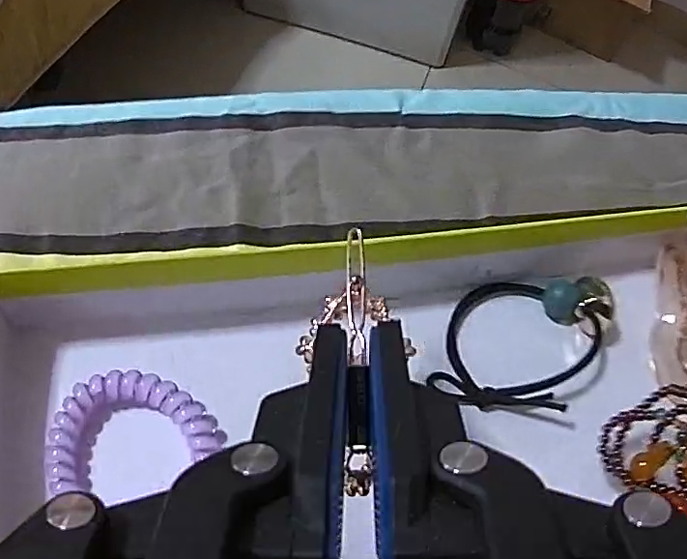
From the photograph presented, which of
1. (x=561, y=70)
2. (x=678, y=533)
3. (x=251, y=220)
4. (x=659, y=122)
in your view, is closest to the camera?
(x=678, y=533)

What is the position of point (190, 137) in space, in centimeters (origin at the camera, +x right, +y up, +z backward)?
(-5.9, 5.3, -21.7)

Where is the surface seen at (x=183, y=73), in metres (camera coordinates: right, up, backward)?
(-0.264, 0.327, -0.901)

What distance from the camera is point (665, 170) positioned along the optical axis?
0.828 feet

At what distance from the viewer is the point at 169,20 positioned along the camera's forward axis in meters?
0.948

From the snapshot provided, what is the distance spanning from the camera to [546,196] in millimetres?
232

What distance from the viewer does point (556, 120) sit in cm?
25.4

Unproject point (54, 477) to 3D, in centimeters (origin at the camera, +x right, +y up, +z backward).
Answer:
(-8.1, -5.9, -14.9)

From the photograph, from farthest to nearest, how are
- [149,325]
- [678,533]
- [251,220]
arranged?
[251,220], [149,325], [678,533]

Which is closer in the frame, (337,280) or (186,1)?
(337,280)

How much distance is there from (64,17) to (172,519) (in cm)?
65.0

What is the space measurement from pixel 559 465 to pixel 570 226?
0.079 m

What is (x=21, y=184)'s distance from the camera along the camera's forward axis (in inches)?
7.74

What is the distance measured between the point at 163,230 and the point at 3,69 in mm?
451

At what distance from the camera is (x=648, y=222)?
19.7 centimetres

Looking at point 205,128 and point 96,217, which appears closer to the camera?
point 96,217

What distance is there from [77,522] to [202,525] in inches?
0.67

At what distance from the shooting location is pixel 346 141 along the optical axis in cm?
22.8

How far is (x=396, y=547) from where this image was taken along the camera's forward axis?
0.235 feet

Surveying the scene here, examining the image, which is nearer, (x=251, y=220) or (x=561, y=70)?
(x=251, y=220)

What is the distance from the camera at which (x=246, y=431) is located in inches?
6.66

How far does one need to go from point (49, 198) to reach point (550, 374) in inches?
7.33

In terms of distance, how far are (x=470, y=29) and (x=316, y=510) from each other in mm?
1089
